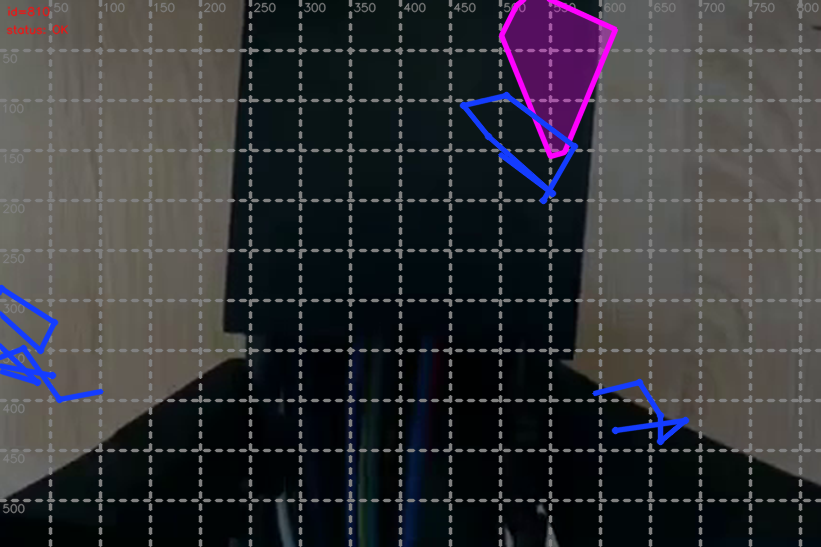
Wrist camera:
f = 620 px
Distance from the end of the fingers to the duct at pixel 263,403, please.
23 mm
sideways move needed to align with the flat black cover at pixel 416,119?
right: 2 mm
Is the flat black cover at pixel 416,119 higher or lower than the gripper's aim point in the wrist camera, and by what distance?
up: 46 mm
